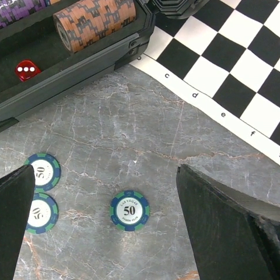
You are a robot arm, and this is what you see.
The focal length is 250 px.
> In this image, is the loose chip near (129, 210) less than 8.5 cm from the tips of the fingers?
no
